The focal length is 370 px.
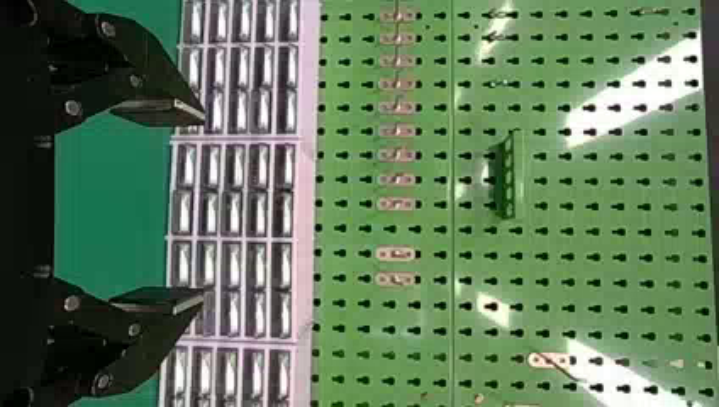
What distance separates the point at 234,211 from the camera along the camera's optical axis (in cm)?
59.7

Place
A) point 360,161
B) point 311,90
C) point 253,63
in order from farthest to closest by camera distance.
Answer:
point 360,161
point 311,90
point 253,63

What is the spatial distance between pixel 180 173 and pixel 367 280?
0.402 m

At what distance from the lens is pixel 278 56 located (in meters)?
0.618

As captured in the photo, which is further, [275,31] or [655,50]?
[655,50]

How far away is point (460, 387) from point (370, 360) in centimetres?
18.1

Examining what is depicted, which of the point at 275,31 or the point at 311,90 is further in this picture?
the point at 311,90

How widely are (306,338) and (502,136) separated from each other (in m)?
0.548

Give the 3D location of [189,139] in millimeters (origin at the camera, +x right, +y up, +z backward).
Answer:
(-289, 113, -612)

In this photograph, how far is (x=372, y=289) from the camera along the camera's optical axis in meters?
0.729

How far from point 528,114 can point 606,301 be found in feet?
1.294

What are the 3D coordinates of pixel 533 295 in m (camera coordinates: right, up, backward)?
(0.335, -0.173, -0.709)

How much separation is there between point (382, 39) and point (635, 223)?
0.624 m

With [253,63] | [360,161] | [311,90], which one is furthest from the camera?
[360,161]

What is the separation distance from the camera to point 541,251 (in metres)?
0.713

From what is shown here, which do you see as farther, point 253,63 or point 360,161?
point 360,161

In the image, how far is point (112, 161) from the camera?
19.05 inches

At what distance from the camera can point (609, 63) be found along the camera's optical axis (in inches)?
28.82

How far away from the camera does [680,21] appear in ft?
2.396

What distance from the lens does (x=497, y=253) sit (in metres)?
0.718

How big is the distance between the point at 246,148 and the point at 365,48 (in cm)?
34.8

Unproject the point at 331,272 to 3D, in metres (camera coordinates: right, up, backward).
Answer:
(-0.060, -0.131, -0.736)

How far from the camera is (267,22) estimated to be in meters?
0.623
